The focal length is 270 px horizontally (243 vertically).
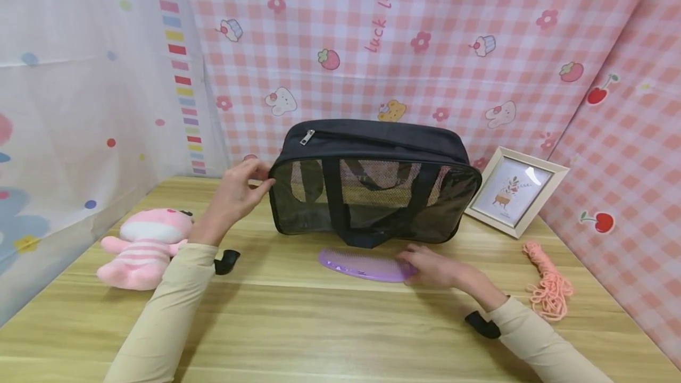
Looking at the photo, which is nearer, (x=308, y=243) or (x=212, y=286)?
(x=212, y=286)

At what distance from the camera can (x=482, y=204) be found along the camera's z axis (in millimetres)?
652

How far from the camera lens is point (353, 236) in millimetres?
520

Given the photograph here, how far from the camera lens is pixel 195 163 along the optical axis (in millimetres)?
739

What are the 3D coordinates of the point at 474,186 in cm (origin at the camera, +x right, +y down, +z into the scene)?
(21.5, -1.0, 43.6)

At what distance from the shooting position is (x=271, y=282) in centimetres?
48.0

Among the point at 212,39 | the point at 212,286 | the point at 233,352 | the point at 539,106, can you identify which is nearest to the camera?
the point at 233,352

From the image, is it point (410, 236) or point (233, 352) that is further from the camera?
point (410, 236)

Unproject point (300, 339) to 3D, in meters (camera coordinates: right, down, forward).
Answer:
(-0.064, 0.250, 0.405)

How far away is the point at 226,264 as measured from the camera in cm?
40.8

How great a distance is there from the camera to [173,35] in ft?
1.77

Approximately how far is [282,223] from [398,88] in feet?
1.35

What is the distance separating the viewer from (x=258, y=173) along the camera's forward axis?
44.2cm

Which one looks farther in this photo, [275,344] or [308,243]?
[308,243]

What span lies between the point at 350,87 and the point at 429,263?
0.43m

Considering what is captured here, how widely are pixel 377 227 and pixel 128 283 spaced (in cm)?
43.5

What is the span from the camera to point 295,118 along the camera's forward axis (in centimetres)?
64.4

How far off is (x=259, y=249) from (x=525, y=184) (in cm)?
59.8

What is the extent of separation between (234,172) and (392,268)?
0.34 metres

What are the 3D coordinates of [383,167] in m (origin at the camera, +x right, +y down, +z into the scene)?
(0.108, -0.072, 0.702)

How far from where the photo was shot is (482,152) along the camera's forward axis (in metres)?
0.67

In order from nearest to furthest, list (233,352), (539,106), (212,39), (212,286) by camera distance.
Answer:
(233,352) → (212,286) → (212,39) → (539,106)

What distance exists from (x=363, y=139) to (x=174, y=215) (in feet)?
1.32
